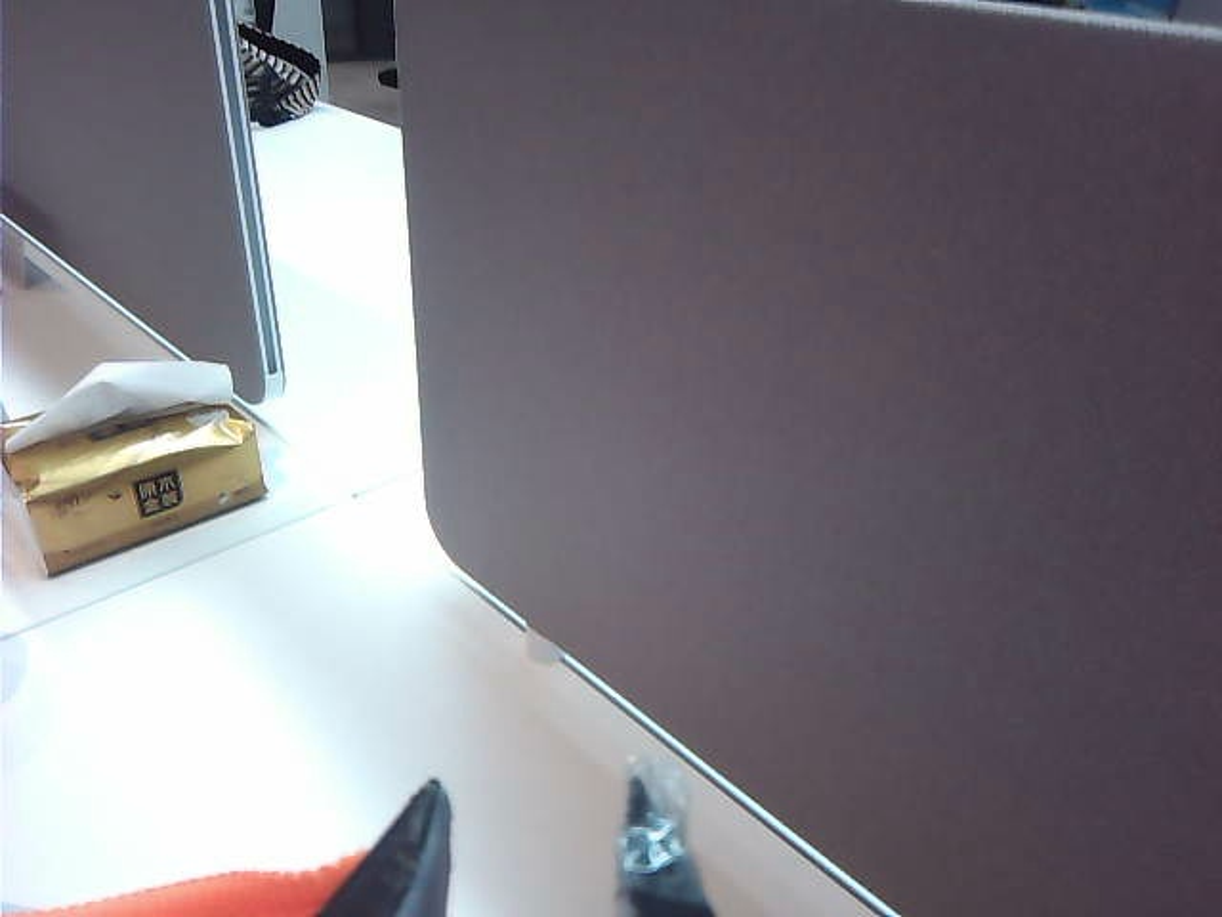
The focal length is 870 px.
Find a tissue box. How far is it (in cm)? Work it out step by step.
Location: (107, 488)
Endpoints: (121, 425), (160, 533)
Span in pixels = √((160 − 121)² + (533 − 425)²) = 115 px
Actual span ≈ 7.1 cm
Depth = focal length × actual span ÷ span in pixels = 870 × 7.1 ÷ 115 = 53.7 cm
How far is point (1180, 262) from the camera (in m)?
0.206
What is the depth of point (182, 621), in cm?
49.2
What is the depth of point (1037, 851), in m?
0.294
